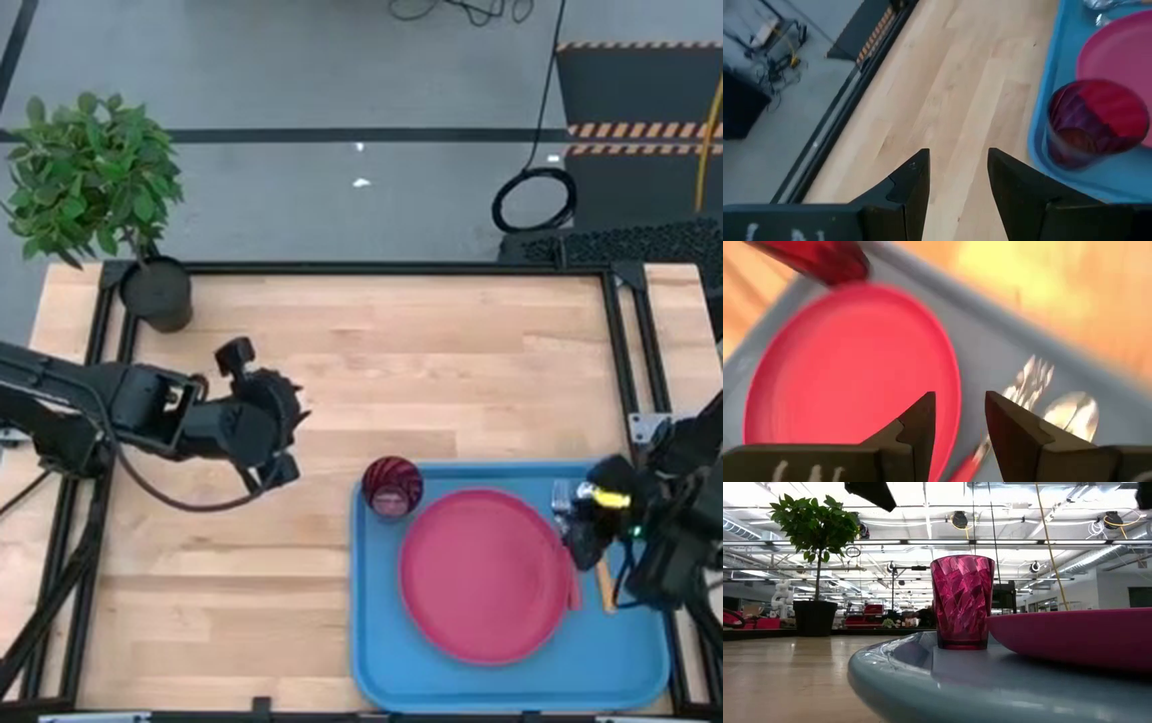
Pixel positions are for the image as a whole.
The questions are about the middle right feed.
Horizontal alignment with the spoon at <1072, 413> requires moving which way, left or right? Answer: right
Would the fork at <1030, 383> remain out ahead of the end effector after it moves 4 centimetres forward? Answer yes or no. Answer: yes
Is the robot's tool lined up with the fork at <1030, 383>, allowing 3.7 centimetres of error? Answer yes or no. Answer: no
